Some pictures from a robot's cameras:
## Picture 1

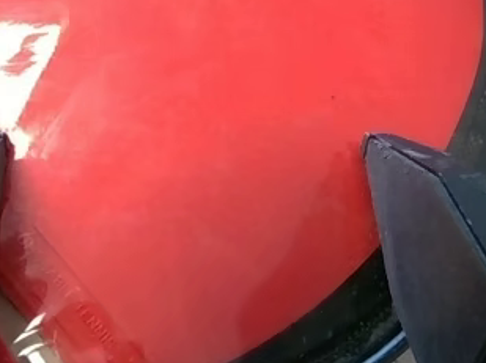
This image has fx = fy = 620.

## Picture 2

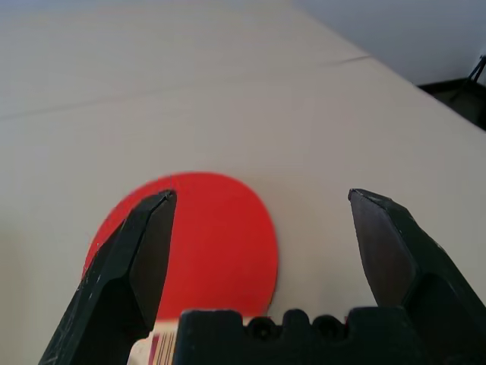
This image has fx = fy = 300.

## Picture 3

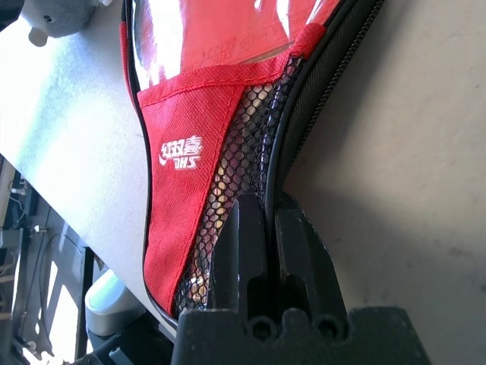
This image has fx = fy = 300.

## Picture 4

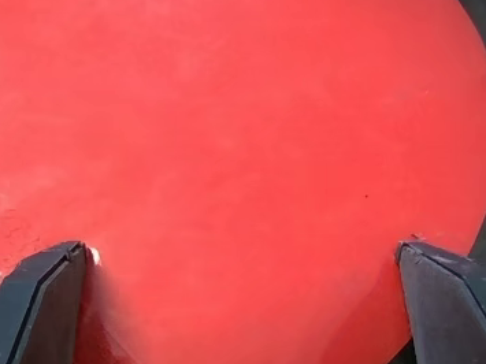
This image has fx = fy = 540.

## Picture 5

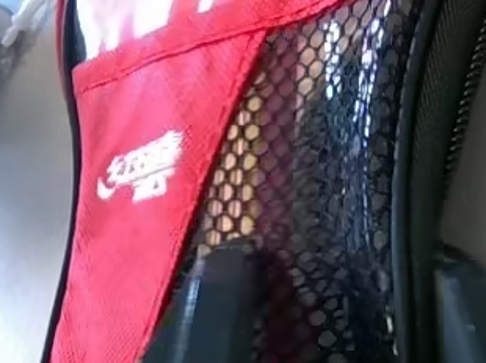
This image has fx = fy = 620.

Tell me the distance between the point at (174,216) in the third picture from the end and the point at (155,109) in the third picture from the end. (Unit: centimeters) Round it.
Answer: 6 centimeters
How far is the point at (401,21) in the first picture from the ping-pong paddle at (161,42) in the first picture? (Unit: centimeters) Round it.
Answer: 5 centimeters
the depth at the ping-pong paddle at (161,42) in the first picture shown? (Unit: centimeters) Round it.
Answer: 12 centimeters
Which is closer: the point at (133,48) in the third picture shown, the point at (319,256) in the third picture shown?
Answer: The point at (319,256) in the third picture shown
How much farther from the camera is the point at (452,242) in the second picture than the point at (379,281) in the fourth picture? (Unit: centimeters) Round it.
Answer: 9 centimeters
